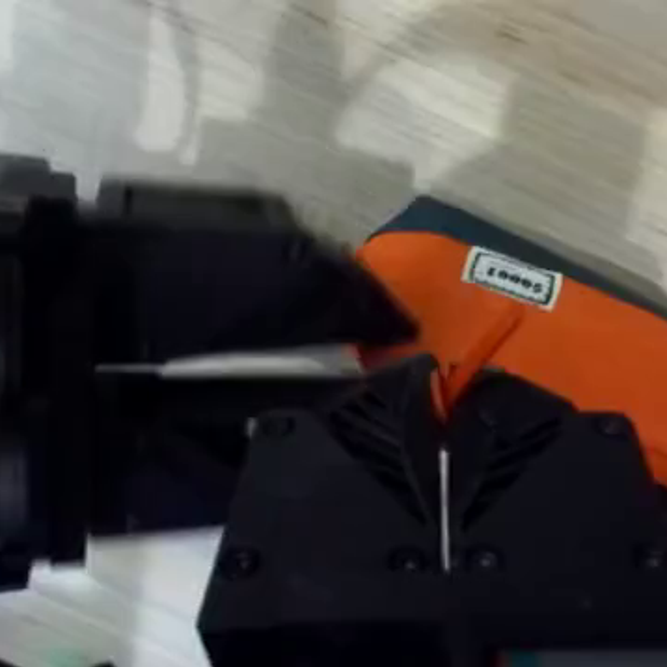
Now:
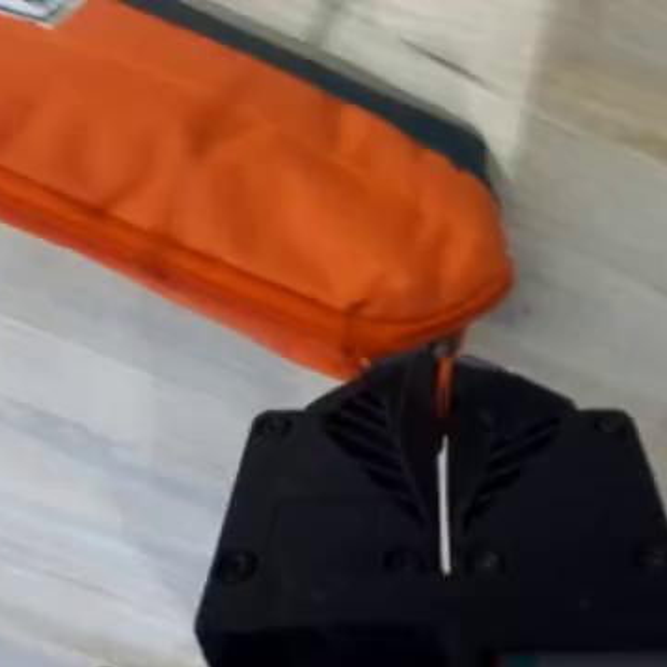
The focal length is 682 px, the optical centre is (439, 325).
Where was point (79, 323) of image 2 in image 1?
hidden
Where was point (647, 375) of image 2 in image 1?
out of view
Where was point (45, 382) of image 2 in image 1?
hidden
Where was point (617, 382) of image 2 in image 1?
out of view
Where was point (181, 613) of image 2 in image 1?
out of view
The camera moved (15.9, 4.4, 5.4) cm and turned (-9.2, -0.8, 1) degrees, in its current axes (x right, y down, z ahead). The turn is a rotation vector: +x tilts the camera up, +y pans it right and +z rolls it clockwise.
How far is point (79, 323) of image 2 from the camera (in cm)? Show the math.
Same point in image 1: hidden, so can't triangulate
Depth ≈ 30.9 cm
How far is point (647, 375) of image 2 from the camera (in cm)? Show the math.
Same point in image 1: out of view, so can't triangulate
Depth ≈ 29.1 cm
